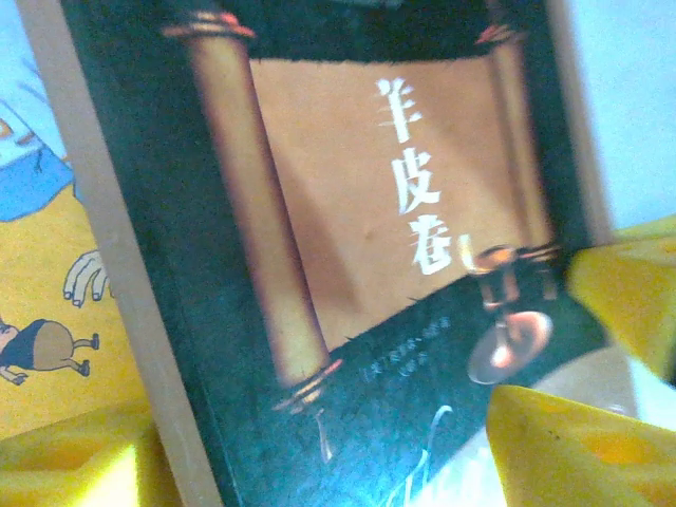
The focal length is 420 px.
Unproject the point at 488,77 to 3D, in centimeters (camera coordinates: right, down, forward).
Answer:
(4.4, -5.1, 12.1)

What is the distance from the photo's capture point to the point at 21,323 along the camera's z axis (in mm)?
95

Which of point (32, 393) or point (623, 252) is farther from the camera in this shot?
point (623, 252)

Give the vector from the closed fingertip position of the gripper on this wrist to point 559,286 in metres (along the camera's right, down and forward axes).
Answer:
(0.069, -0.024, 0.039)

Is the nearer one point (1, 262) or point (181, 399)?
point (181, 399)

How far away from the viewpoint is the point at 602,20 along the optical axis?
149mm

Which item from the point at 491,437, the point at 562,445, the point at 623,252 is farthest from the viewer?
the point at 623,252

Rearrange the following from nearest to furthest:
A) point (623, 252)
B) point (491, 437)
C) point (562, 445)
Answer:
point (562, 445), point (491, 437), point (623, 252)

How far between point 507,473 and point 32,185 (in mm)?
122

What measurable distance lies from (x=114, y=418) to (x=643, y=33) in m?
0.207

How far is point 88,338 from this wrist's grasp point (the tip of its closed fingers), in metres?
0.063

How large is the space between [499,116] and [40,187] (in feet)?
0.402

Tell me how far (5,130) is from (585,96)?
0.551ft

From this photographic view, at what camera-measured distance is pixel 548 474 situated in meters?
0.068

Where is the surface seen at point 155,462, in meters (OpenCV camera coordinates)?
(-0.032, 0.037, 0.073)

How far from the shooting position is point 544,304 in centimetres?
13.0

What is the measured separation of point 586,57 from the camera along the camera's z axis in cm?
14.8

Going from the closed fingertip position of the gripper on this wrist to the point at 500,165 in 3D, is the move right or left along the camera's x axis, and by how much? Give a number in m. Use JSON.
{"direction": "right", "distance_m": 0.046}

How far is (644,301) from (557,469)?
6.6 cm

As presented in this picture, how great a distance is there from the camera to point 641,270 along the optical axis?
0.107 meters

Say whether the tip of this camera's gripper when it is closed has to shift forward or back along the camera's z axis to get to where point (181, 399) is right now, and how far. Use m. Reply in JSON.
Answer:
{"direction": "back", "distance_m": 0.021}

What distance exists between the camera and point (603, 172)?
15.3 centimetres

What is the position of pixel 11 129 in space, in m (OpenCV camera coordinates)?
(-0.074, -0.028, 0.093)

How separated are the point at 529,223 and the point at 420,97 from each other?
0.053 meters

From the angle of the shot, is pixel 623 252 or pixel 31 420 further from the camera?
pixel 623 252

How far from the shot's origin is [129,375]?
0.101 meters

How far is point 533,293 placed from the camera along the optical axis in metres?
0.129
